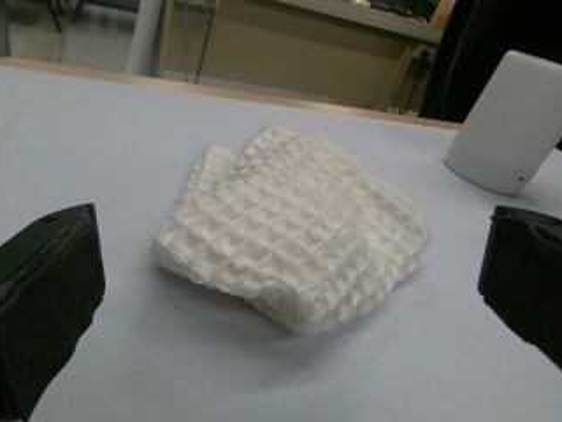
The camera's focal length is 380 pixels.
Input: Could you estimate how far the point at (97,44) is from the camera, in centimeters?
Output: 267.3
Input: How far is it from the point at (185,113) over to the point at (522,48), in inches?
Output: 54.7
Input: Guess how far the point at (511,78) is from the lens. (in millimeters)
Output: 361
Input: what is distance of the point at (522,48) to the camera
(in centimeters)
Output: 131.8
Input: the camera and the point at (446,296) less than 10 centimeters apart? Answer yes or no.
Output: no
